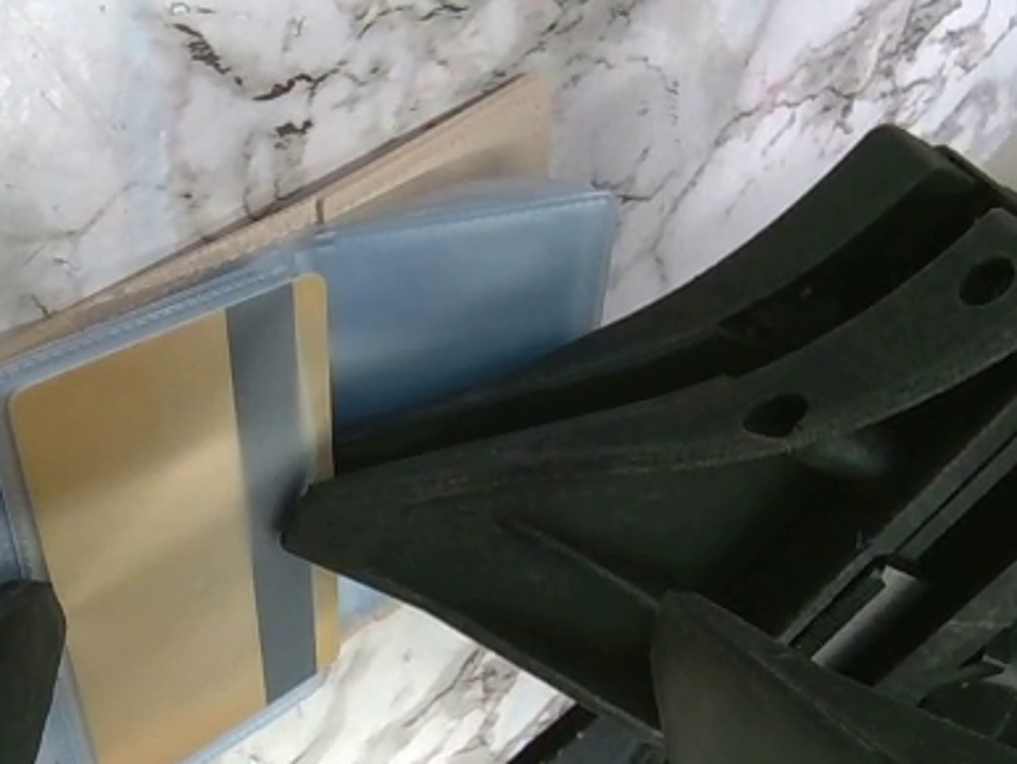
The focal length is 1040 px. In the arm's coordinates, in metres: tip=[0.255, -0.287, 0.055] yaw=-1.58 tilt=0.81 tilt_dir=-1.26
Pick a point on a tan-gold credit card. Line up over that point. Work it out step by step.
Tan-gold credit card: pixel (164, 451)
Where the gripper would land: (212, 526)
Offset right in the picture ≈ -0.006 m
Offset up in the picture ≈ 0.018 m
Picture right, in the arm's axes = (cos(yaw), sin(yaw)) = (cos(-1.58), sin(-1.58)) = (-0.009, -1.000)
Picture up, in the arm's axes = (-sin(yaw), cos(yaw)) = (1.000, -0.009)
Move = offset right × picture right + offset up × picture up = -0.006 × (-0.009, -1.000) + 0.018 × (1.000, -0.009) = (0.018, 0.006) m
New position = tip + move = (0.255, -0.287) + (0.018, 0.006) = (0.273, -0.281) m
Distance to move = √(0.018² + 0.006²) = 0.019 m
Already lined up (within 0.02 m)? 0.019 < 0.02, so yes
